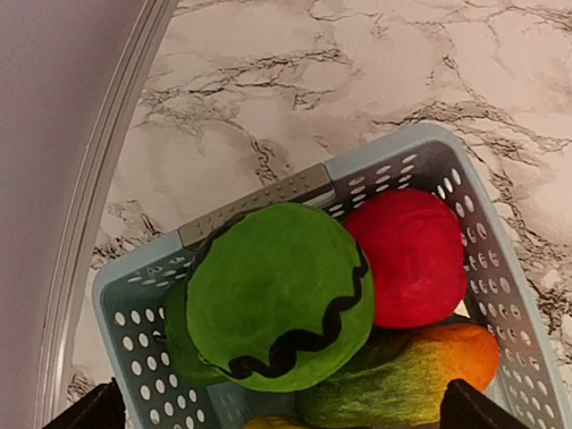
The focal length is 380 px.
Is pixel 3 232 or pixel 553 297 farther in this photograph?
pixel 3 232

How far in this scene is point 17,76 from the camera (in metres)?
0.257

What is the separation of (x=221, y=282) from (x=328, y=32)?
0.772 ft

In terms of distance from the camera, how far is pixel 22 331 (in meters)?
0.305

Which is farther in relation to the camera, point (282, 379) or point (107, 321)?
point (107, 321)

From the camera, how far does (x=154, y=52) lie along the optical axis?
320 millimetres

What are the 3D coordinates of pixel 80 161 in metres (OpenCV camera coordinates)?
(-0.208, -0.053, 0.347)

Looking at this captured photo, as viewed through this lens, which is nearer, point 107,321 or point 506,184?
point 107,321

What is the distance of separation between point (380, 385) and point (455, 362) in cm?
4.2

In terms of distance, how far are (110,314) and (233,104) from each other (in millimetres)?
180

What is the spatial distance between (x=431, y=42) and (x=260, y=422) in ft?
0.972

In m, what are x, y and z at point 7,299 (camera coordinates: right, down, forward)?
(-0.259, 0.080, 0.286)

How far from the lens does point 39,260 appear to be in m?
0.320

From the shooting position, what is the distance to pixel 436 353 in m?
0.183

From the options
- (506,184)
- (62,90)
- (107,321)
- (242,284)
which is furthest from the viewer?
(62,90)

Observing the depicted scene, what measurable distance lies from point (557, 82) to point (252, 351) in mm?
299

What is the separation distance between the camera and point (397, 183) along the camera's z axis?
21.7 cm

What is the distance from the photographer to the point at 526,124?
24.2cm

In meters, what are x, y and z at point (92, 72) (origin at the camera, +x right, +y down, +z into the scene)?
(-0.199, -0.146, 0.341)

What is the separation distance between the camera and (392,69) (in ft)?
0.883

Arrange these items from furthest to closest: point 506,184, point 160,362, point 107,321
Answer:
point 506,184
point 160,362
point 107,321

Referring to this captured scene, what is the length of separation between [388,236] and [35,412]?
1.287 feet

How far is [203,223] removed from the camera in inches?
7.30
